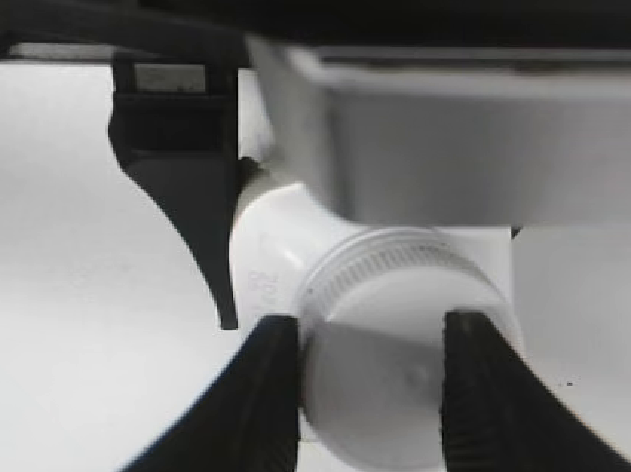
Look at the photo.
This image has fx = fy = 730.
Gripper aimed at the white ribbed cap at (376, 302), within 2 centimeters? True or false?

True.

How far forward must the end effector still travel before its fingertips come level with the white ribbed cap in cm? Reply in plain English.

Depth-wise, along the approach, the white ribbed cap lies in front of the fingers by 0.9 centimeters.

